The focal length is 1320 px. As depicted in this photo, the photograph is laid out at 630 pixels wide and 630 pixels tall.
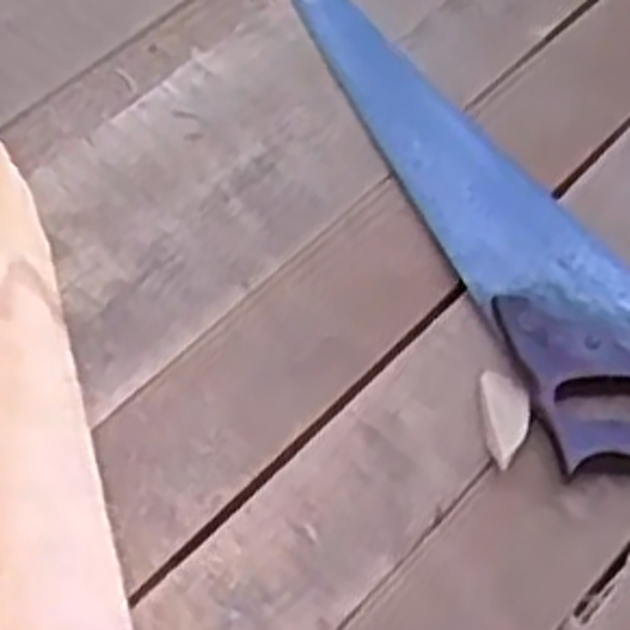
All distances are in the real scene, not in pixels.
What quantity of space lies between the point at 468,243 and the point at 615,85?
0.216 meters

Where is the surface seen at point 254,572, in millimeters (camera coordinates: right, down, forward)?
(-34, 143, 734)

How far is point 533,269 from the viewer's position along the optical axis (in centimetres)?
86.3

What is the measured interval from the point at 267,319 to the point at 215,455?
10.8 cm

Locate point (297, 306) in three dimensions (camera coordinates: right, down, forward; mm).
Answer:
(-11, -6, 856)

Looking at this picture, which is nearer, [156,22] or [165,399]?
[165,399]

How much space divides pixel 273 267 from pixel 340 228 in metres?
0.060

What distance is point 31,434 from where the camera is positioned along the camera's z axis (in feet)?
2.496

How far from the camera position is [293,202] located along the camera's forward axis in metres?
0.909

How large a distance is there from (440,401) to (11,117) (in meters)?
0.378

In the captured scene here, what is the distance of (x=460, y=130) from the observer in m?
0.929

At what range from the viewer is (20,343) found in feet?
2.624

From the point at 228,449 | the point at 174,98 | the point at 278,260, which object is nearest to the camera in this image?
the point at 228,449

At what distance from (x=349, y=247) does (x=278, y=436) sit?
0.514ft

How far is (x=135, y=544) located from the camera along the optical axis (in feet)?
2.417

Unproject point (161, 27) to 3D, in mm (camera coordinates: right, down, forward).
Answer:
(-119, -223, 1017)

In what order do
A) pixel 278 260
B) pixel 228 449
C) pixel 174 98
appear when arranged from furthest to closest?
pixel 174 98, pixel 278 260, pixel 228 449

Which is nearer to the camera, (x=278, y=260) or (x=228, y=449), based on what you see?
(x=228, y=449)

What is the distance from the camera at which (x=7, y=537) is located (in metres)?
0.703

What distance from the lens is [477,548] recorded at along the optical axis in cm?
74.9

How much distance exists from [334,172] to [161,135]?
127mm

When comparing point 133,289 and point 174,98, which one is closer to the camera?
point 133,289

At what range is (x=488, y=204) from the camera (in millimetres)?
898
